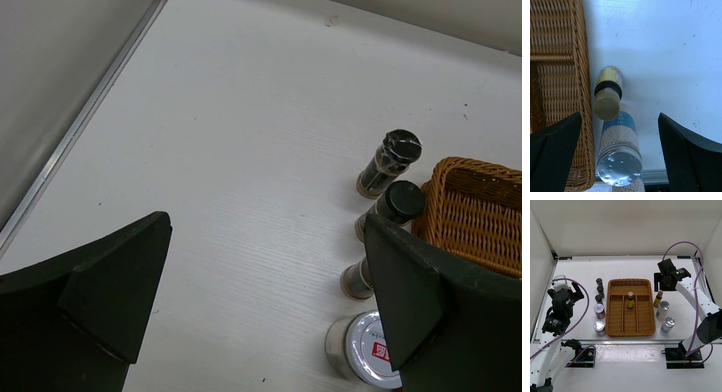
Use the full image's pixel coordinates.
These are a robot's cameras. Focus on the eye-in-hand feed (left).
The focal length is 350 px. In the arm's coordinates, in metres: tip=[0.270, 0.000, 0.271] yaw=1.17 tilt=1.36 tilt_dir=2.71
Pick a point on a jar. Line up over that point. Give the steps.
Jar: at (369, 351)
Where the gripper would land: (241, 306)
Gap right in the picture: about 0.105 m
Gap up in the picture: about -0.047 m
Picture right, in the arm's axes = (cos(yaw), sin(yaw)) = (cos(1.17), sin(1.17)) = (0.390, 0.921)
Picture up, in the arm's axes = (-sin(yaw), cos(yaw)) = (-0.921, 0.390)
Move = gap right * picture right + gap up * picture up = 0.105 * (0.390, 0.921) + (-0.047) * (-0.921, 0.390) = (0.084, 0.078) m
Target = tip + move = (0.270, 0.000) + (0.084, 0.078) = (0.354, 0.078) m
Length of the move = sqrt(0.084^2 + 0.078^2) = 0.115 m
Already lined up (within 0.02 m)? 0.115 >= 0.02, so no
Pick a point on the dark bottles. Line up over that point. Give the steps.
Dark bottles: at (389, 163)
Where the gripper would land: (241, 306)
Gap right in the picture: about 0.148 m
Gap up in the picture: about 0.135 m
Picture right, in the arm's axes = (cos(yaw), sin(yaw)) = (cos(1.17), sin(1.17)) = (0.390, 0.921)
Picture up, in the arm's axes = (-sin(yaw), cos(yaw)) = (-0.921, 0.390)
Move = gap right * picture right + gap up * picture up = 0.148 * (0.390, 0.921) + 0.135 * (-0.921, 0.390) = (-0.067, 0.189) m
Target = tip + move = (0.270, 0.000) + (-0.067, 0.189) = (0.203, 0.189) m
Length of the move = sqrt((-0.067)^2 + 0.189^2) = 0.201 m
Already lined up (within 0.02 m)? 0.201 >= 0.02, so no
